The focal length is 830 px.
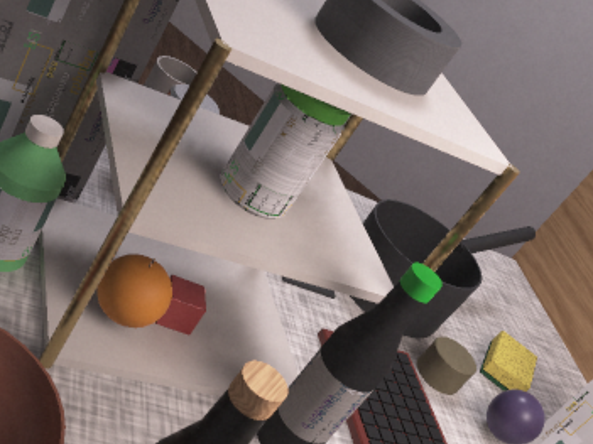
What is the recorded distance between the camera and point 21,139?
28.14 inches

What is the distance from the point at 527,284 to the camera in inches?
56.65

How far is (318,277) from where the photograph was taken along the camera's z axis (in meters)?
0.72

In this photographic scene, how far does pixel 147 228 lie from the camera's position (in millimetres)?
640

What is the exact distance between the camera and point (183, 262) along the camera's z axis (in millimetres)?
916

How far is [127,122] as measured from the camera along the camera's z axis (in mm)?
749

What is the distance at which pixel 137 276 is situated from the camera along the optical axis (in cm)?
74.8

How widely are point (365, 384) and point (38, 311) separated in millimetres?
305

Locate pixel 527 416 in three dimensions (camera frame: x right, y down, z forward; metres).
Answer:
(0.268, 0.226, 0.970)

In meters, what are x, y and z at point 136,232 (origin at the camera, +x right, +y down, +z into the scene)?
(-0.125, 0.008, 0.639)

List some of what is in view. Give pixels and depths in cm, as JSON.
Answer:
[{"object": "bottle", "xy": [345, 372], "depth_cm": 71.0}, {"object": "sponge", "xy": [509, 363], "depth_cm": 111.2}]

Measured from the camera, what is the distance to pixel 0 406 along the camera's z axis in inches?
24.56
